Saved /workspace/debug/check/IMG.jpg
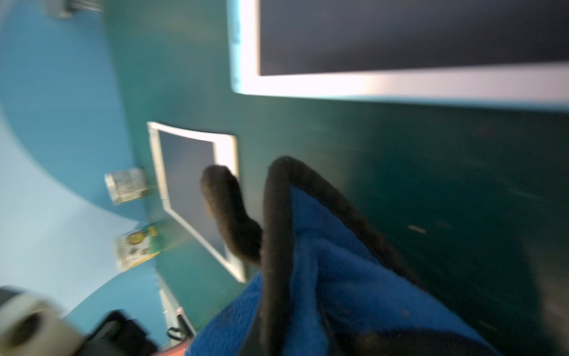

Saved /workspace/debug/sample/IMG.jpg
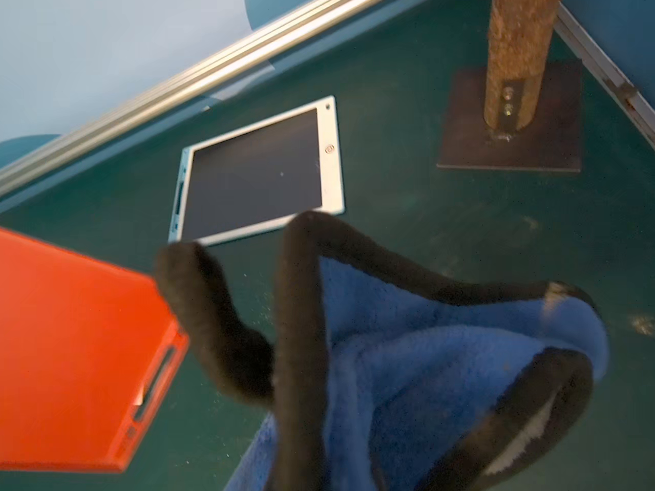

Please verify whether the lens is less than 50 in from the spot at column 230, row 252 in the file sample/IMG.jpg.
Yes.
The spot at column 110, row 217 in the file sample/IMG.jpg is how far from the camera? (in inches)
23.8 in.
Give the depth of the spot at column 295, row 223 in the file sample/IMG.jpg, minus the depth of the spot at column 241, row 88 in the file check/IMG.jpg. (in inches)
-3.3 in.
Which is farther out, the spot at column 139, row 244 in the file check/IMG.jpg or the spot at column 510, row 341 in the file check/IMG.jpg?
The spot at column 139, row 244 in the file check/IMG.jpg.
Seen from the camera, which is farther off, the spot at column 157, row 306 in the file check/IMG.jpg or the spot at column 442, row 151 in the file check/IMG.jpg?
The spot at column 157, row 306 in the file check/IMG.jpg.
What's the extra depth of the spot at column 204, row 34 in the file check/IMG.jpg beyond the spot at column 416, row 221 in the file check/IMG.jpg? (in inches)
3.6 in.
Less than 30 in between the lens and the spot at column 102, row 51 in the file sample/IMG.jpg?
Yes.
